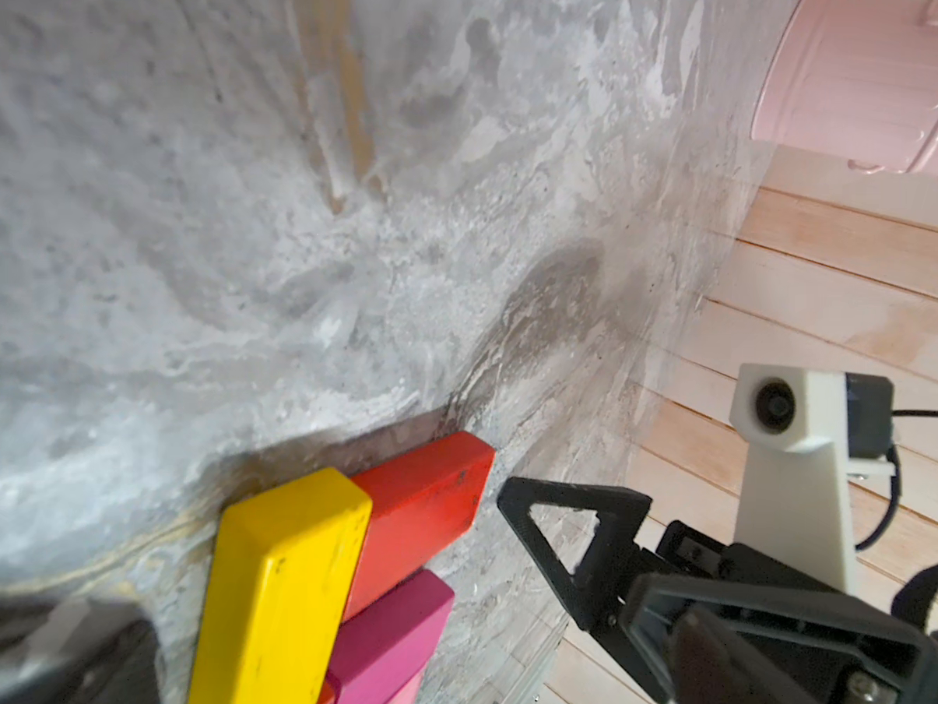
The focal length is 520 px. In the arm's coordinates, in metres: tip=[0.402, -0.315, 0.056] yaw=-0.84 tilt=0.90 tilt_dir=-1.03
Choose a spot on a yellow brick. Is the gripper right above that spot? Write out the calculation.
Yellow brick: pixel (289, 540)
Going straight down, the gripper lands at: (329, 558)
Error right in the picture ≈ -0.007 m
Error up in the picture ≈ 0.012 m
Picture right, in the arm's axes = (cos(yaw), sin(yaw)) = (cos(-0.84), sin(-0.84)) = (0.667, -0.745)
Picture up, in the arm's axes = (-sin(yaw), cos(yaw)) = (0.745, 0.667)
Move = error right · picture right + error up · picture up = -0.007 · (0.667, -0.745) + 0.012 · (0.745, 0.667) = (0.004, 0.013) m
Target = tip + move = (0.402, -0.315) + (0.004, 0.013) = (0.406, -0.302) m
Distance to move = √(0.004² + 0.013²) = 0.014 m
Lined up (within 0.02 m)? 0.014 < 0.02, so yes
